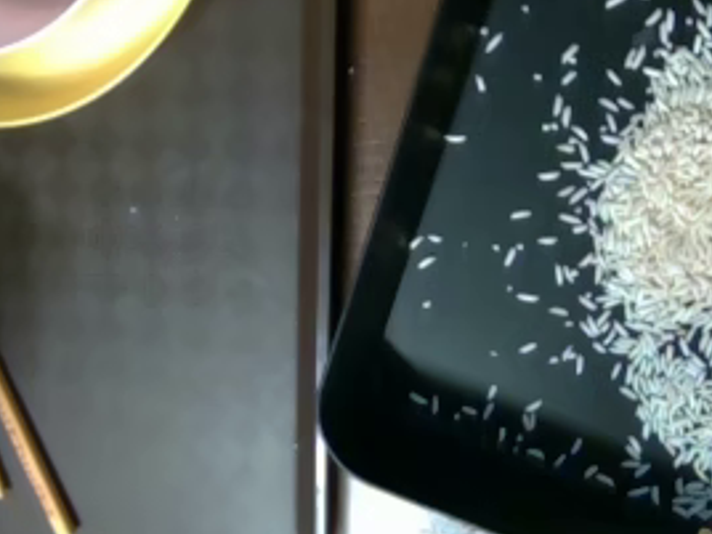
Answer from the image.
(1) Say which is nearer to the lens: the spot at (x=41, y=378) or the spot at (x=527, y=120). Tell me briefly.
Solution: Closer: the spot at (x=527, y=120)
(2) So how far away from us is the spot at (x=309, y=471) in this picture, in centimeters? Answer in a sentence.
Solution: I'd say 31.5 centimetres.
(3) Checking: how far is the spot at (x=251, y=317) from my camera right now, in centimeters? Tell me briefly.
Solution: About 30.9 centimetres from the camera.
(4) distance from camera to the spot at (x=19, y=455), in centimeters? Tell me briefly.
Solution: Depth: 33.8 centimetres.
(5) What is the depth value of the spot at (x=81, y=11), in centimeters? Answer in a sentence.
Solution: It's 25.5 centimetres away.
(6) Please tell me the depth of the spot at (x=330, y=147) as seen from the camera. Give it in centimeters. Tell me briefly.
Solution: 28.6 centimetres from the camera.
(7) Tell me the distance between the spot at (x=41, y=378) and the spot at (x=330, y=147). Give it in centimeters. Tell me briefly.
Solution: 15.0 centimetres
